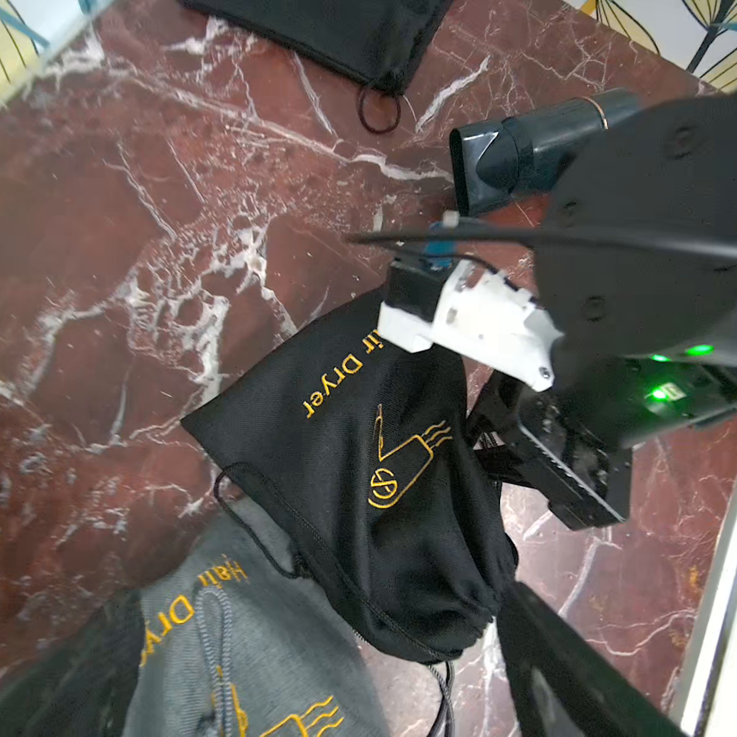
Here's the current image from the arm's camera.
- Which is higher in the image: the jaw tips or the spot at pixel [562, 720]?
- The jaw tips
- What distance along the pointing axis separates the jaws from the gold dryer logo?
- About 133 millimeters
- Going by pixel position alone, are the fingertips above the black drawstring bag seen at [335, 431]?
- No
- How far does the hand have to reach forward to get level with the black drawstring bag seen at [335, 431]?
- About 136 millimeters
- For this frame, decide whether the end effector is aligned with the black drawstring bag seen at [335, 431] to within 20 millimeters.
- No
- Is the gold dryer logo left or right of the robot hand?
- Right
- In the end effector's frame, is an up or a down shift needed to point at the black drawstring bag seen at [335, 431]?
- Down
